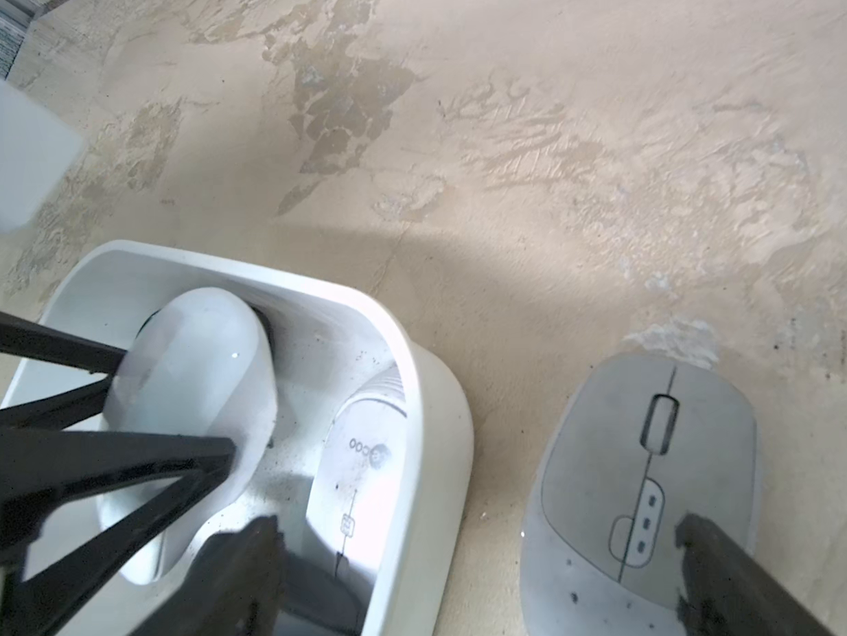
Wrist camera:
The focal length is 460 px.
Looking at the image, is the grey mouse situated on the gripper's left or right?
right

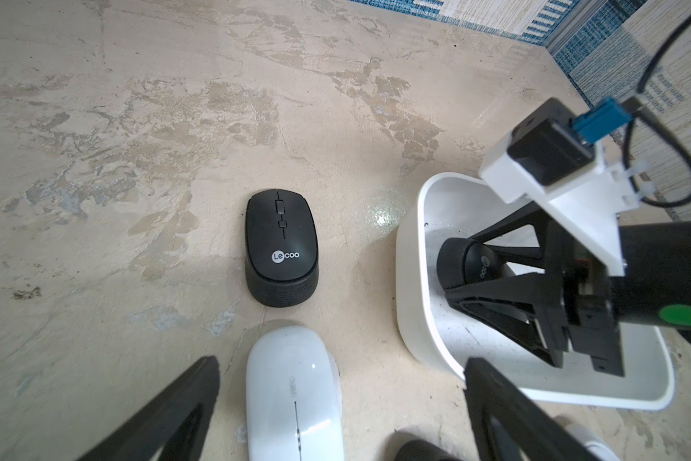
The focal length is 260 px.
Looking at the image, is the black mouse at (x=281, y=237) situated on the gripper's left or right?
left

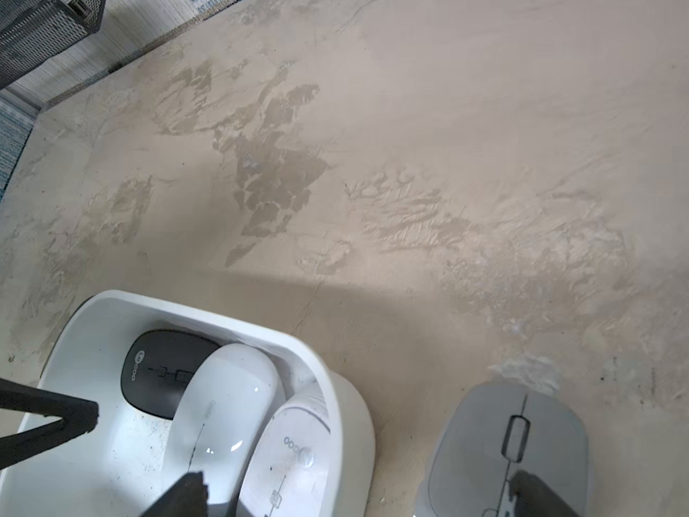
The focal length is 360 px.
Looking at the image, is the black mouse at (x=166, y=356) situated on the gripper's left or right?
left

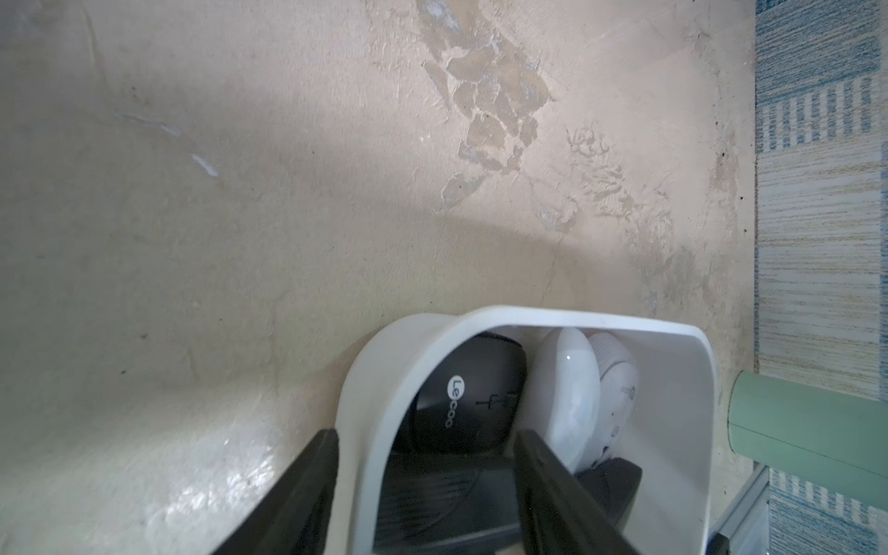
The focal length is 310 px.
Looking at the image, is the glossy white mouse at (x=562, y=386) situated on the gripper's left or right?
right

